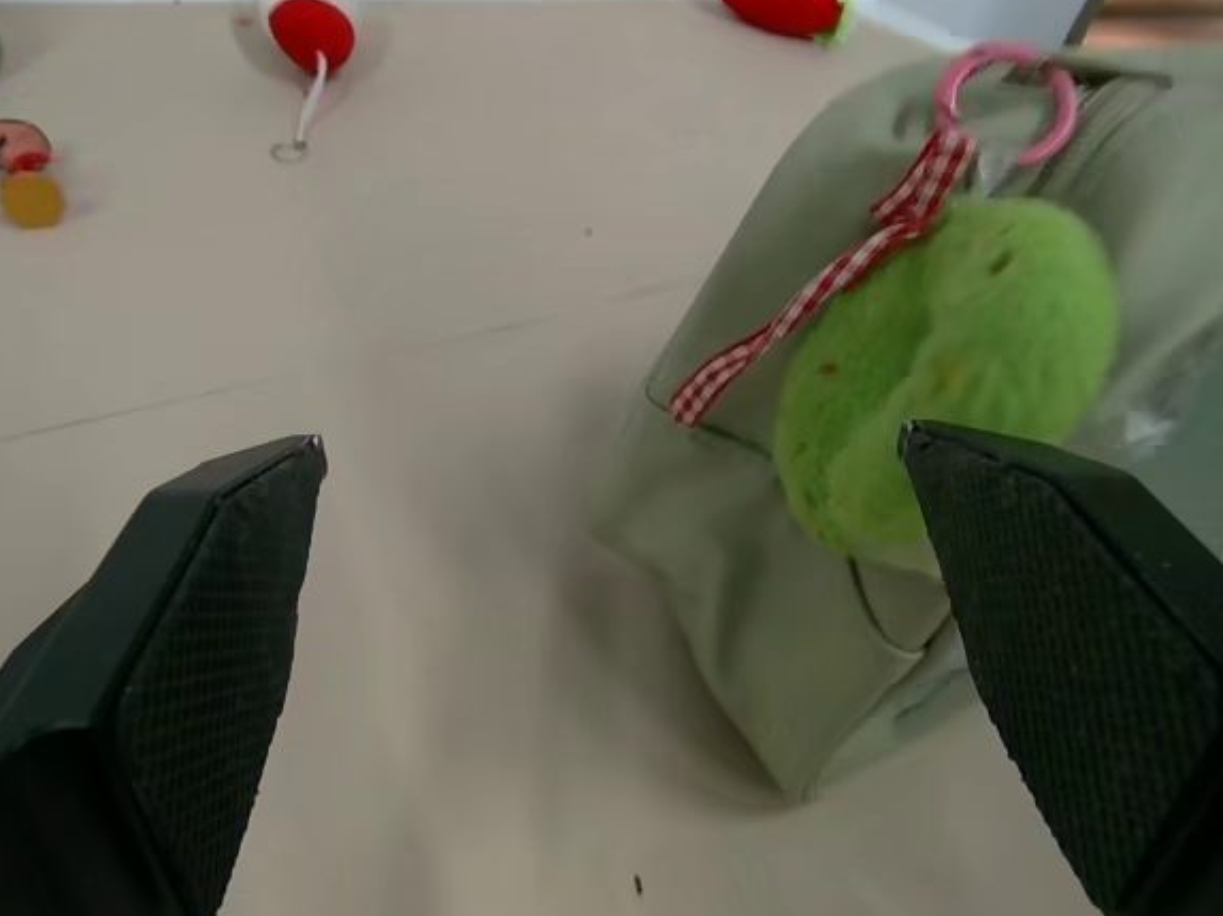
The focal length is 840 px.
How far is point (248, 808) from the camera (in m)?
0.07
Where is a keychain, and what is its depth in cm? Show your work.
Pixel: (942, 382)
Edges: (866, 243), (1080, 421)
Size in pixels = sqrt((1080 - 866)^2 + (421 - 243)^2) = 278 px
True size: about 4.4 cm
Distance = focal length * true size / size in pixels = 840 * 4.4 / 278 = 13.3 cm
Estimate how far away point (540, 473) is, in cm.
27.0
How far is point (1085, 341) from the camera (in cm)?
12.3
